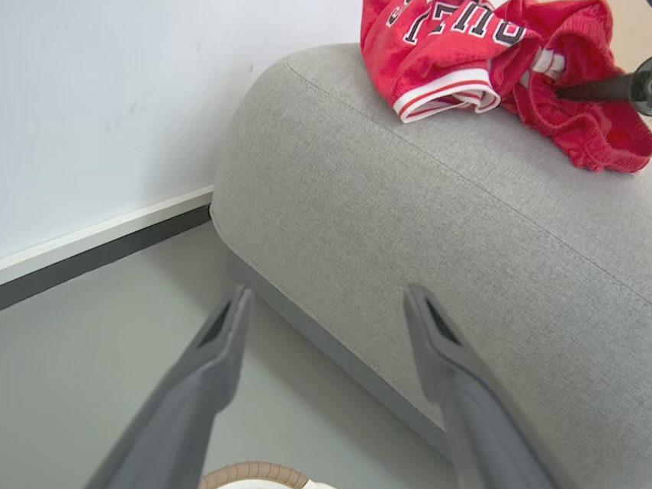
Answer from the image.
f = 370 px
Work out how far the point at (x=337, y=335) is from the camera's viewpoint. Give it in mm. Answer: 410 mm.
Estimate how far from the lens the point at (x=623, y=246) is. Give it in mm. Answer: 289 mm.
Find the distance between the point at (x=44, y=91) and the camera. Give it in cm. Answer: 33.3 cm.
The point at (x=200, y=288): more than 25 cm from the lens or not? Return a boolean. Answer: True
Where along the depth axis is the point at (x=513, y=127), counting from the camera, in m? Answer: 0.359 m.
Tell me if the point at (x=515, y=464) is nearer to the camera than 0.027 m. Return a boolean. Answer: False
